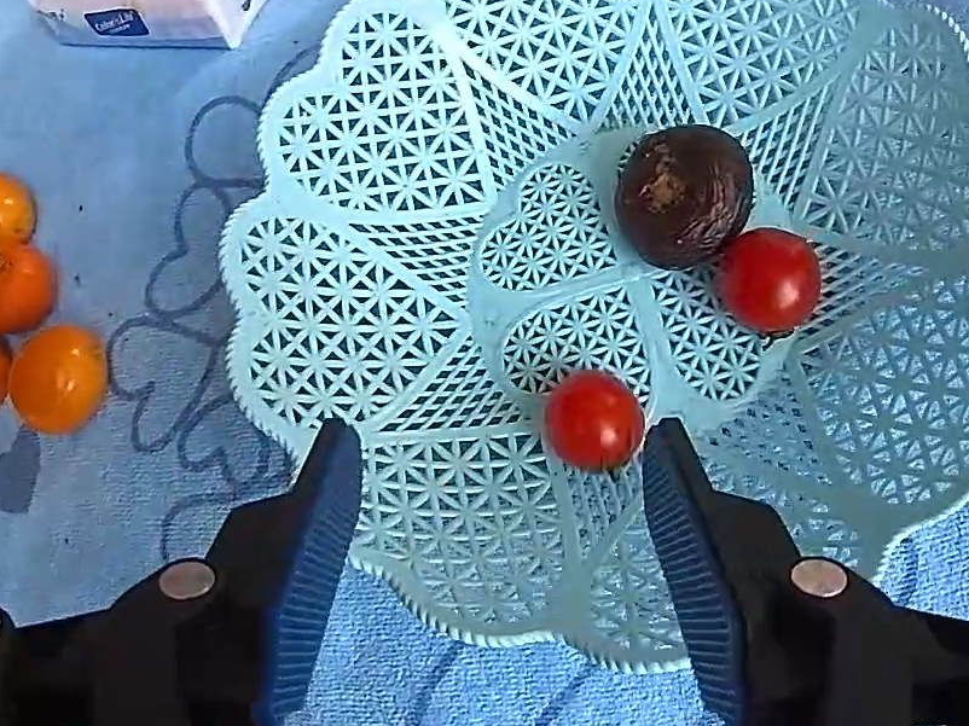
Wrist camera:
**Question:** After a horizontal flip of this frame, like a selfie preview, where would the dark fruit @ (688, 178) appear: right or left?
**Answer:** left

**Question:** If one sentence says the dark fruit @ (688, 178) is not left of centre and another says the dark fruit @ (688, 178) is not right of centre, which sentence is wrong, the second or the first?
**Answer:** the second

